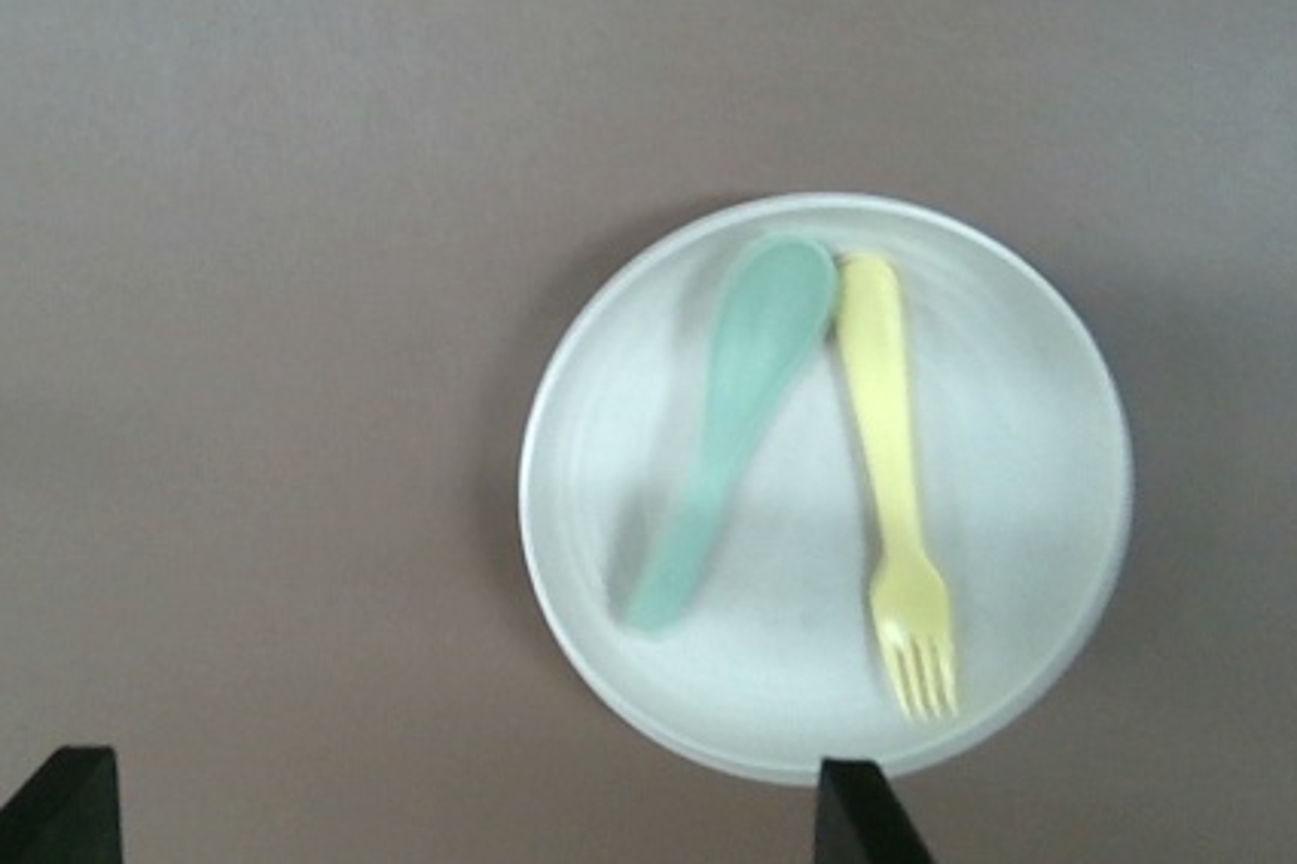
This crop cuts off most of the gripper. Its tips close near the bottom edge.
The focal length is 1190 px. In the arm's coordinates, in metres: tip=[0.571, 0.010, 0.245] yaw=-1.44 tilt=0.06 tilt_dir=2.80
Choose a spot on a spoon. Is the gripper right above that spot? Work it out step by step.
Spoon: pixel (782, 285)
Spot straight below the gripper: (533, 462)
Error right in the picture ≈ 0.082 m
Error up in the picture ≈ 0.058 m
Picture right, in the arm's axes = (cos(yaw), sin(yaw)) = (cos(-1.44), sin(-1.44)) = (0.130, -0.991)
Picture up, in the arm's axes = (-sin(yaw), cos(yaw)) = (0.991, 0.130)
Move = error right × picture right + error up × picture up = 0.082 × (0.130, -0.991) + 0.058 × (0.991, 0.130) = (0.068, -0.074) m
New position = tip + move = (0.571, 0.010) + (0.068, -0.074) = (0.639, -0.064) m
Length of the move = √(0.068² + (-0.074)²) = 0.100 m
Lined up (within 0.02 m)? 0.100 ≥ 0.02, so no
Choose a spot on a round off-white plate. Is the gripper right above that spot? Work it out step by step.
Round off-white plate: pixel (761, 685)
Spot straight below the gripper: (533, 462)
Error right in the picture ≈ 0.078 m
Error up in the picture ≈ -0.087 m
Picture right, in the arm's axes = (cos(yaw), sin(yaw)) = (cos(-1.44), sin(-1.44)) = (0.130, -0.991)
Picture up, in the arm's axes = (-sin(yaw), cos(yaw)) = (0.991, 0.130)
Move = error right × picture right + error up × picture up = 0.078 × (0.130, -0.991) + (-0.087) × (0.991, 0.130) = (-0.076, -0.089) m
New position = tip + move = (0.571, 0.010) + (-0.076, -0.089) = (0.495, -0.079) m
Length of the move = √((-0.076)² + (-0.089)²) = 0.117 m
Lined up (within 0.02 m)? 0.117 ≥ 0.02, so no
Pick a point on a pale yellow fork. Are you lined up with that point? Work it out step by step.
Pale yellow fork: pixel (910, 590)
Spot straight below the gripper: (533, 462)
Error right in the picture ≈ 0.130 m
Error up in the picture ≈ -0.050 m
Picture right, in the arm's axes = (cos(yaw), sin(yaw)) = (cos(-1.44), sin(-1.44)) = (0.130, -0.991)
Picture up, in the arm's axes = (-sin(yaw), cos(yaw)) = (0.991, 0.130)
Move = error right × picture right + error up × picture up = 0.130 × (0.130, -0.991) + (-0.050) × (0.991, 0.130) = (-0.033, -0.135) m
New position = tip + move = (0.571, 0.010) + (-0.033, -0.135) = (0.538, -0.125) m
Length of the move = √((-0.033)² + (-0.135)²) = 0.139 m
Lined up (within 0.02 m)? 0.139 ≥ 0.02, so no
